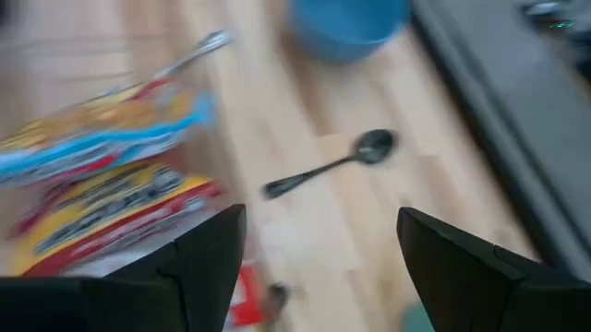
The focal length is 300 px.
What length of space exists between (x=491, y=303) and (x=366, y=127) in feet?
1.070

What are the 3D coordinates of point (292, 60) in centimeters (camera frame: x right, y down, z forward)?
(-0.4, -13.7, 38.4)

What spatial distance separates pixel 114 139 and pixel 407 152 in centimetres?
32.0

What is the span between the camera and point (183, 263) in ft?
0.209

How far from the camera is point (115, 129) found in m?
0.175

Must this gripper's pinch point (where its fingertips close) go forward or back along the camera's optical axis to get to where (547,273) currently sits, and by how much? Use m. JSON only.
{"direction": "back", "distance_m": 0.049}

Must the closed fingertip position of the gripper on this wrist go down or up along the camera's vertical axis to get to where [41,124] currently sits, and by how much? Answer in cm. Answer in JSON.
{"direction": "up", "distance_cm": 4.4}

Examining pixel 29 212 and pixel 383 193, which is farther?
pixel 383 193

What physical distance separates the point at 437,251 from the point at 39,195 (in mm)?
257

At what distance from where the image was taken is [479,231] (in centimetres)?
36.3

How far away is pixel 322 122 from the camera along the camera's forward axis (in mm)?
361

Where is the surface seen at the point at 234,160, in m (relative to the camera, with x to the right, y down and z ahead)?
(-0.065, -0.007, 0.315)

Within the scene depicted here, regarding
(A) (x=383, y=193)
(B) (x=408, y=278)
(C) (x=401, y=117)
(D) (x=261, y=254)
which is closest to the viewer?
(D) (x=261, y=254)

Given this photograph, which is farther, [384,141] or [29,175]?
[384,141]

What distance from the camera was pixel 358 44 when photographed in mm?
325

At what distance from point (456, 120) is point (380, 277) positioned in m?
0.253

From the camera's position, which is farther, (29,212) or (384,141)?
(384,141)

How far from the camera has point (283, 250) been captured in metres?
0.294

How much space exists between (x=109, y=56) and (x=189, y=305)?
347mm

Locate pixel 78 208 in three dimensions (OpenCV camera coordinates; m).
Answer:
(-0.144, 0.027, 0.197)

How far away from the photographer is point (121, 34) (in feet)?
1.096

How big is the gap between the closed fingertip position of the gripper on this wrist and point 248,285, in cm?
13.4

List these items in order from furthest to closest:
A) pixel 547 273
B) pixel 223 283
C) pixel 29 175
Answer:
pixel 29 175 → pixel 223 283 → pixel 547 273

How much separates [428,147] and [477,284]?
1.163ft

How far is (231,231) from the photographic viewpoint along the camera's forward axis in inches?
3.43

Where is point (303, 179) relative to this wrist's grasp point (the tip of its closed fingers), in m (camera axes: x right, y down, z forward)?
(-0.002, -0.006, 0.217)

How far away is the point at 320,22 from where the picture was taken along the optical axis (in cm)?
41.1
